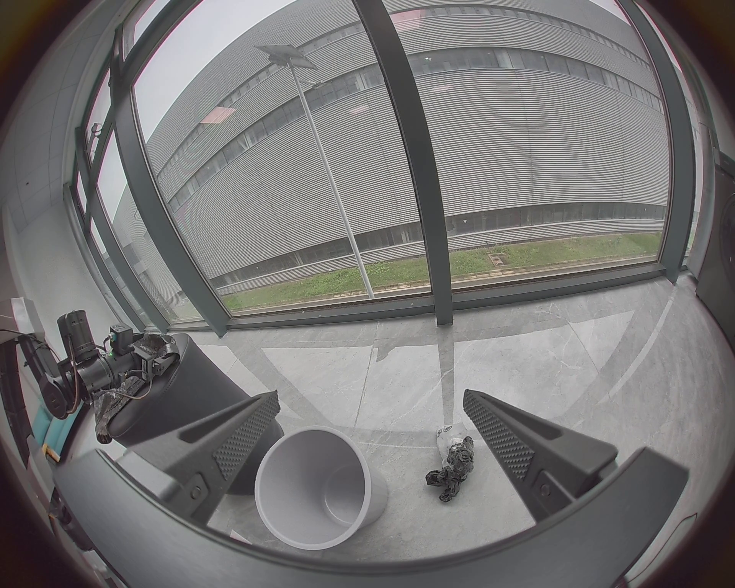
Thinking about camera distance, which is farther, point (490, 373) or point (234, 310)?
point (234, 310)

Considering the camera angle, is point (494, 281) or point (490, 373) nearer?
point (490, 373)

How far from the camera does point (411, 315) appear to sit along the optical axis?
0.87 metres

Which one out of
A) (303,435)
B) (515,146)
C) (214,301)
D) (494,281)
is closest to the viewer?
(303,435)

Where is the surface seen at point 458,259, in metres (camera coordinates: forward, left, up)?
(0.757, -0.378, 0.142)

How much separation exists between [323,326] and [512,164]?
1070 mm

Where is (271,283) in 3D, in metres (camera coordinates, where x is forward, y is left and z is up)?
(1.042, 0.529, 0.060)

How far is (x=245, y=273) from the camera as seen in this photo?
1.04 meters

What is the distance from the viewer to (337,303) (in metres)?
1.02

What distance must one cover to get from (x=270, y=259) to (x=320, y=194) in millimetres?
447

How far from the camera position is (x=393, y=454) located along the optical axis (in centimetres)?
44.1

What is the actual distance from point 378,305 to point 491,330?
502mm

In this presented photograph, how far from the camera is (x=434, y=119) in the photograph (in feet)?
1.58

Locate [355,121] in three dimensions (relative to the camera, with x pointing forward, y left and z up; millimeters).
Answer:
(533, 37, 578)

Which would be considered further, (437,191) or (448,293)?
(448,293)

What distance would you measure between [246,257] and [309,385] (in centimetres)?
74.6

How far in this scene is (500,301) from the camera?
73.1cm

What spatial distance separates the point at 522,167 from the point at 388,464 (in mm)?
1014

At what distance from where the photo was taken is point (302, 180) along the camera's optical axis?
68.7cm

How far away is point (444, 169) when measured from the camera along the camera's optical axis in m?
0.57

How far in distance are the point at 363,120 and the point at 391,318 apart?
0.79m

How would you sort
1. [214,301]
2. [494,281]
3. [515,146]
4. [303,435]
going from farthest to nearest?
[214,301] > [494,281] > [515,146] > [303,435]

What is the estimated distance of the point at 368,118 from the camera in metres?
0.52
